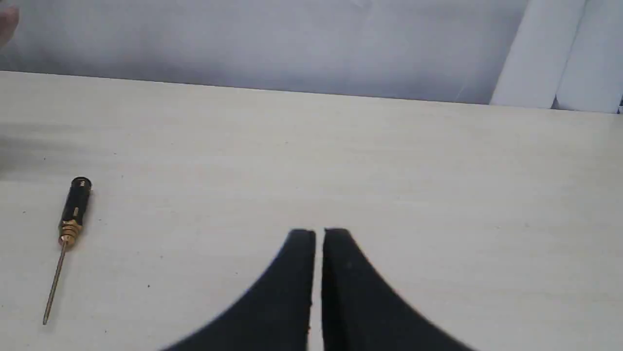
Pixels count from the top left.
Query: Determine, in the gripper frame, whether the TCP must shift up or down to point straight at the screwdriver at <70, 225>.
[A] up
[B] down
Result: [B] down
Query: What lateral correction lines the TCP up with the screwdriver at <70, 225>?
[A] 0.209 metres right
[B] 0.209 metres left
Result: [B] 0.209 metres left
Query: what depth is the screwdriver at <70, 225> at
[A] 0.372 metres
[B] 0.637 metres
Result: [A] 0.372 metres
